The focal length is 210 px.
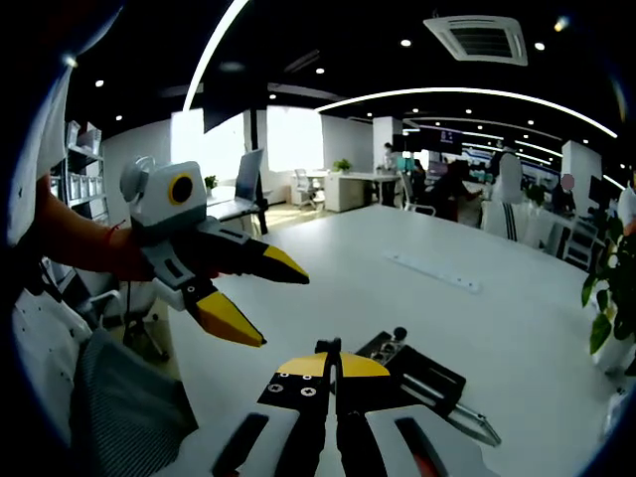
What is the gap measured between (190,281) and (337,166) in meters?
4.790

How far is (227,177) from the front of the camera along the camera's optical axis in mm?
3694

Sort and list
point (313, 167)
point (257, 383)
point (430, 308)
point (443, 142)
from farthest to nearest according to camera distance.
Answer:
point (313, 167), point (443, 142), point (430, 308), point (257, 383)

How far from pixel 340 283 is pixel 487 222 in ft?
2.886

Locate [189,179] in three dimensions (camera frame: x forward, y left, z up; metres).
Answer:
(0.150, 0.124, 0.067)

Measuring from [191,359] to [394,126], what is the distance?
6357mm

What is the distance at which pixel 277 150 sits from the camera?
174.76 inches

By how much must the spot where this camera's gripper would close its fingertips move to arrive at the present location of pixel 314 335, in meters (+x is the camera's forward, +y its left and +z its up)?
(0.218, 0.028, -0.075)

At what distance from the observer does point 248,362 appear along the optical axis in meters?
0.285

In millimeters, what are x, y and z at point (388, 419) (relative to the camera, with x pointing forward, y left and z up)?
(48, -18, -50)

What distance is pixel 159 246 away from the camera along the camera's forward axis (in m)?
0.142

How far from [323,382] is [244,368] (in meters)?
0.266

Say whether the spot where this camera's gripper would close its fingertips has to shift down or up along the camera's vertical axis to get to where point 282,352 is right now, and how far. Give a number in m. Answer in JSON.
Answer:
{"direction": "down", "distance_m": 0.094}

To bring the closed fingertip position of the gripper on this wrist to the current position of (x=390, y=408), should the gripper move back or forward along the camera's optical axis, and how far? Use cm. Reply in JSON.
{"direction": "back", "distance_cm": 7.2}

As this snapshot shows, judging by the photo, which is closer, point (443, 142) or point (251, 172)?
point (251, 172)

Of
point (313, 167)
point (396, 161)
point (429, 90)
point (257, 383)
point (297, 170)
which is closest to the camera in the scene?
point (257, 383)

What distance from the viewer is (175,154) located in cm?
286.6

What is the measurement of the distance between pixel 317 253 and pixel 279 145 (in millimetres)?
4705

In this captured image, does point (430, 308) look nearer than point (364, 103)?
Yes

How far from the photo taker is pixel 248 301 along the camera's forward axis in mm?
430

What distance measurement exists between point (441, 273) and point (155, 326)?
1.949 meters

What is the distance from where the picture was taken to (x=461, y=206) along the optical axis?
228.2 cm

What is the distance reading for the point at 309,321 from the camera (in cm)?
37.6

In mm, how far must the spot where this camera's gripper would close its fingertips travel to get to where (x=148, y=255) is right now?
166

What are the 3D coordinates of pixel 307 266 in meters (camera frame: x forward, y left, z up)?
(0.569, 0.056, -0.032)

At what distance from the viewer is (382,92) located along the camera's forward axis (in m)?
3.439

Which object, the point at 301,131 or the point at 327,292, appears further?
the point at 301,131
